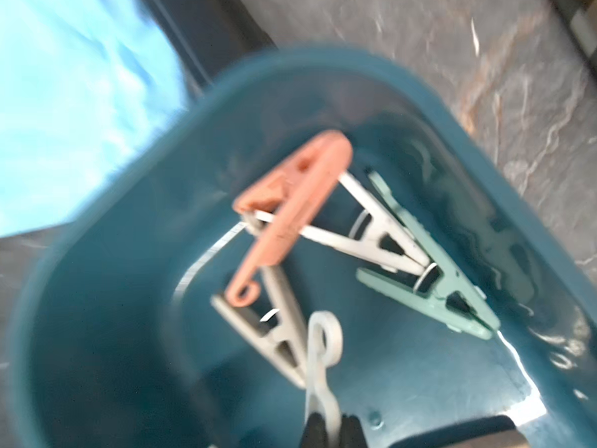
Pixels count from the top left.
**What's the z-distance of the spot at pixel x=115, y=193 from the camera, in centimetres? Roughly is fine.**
The camera is 12 cm from the spot at pixel x=115, y=193.

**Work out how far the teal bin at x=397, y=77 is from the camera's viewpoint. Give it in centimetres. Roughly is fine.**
It's about 9 cm away.

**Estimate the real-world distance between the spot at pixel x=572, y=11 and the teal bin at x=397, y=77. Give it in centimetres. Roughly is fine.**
About 10 cm.

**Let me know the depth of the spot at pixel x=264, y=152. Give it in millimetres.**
134 mm or so.

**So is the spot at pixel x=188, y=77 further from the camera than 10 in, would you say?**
No.

